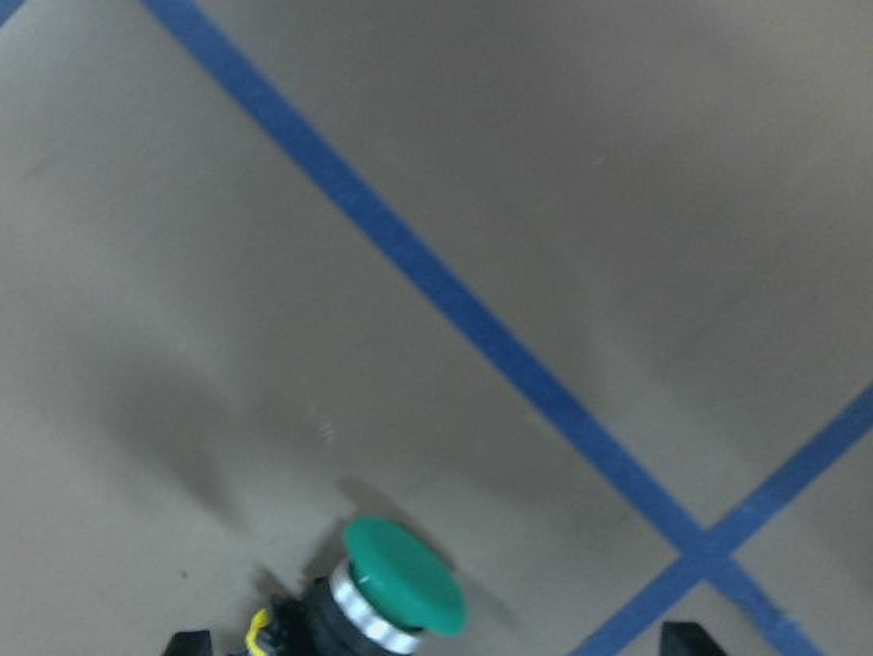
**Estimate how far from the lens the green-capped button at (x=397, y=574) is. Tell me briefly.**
About 184 mm.

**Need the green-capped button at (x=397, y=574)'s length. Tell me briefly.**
Maybe 39 mm.

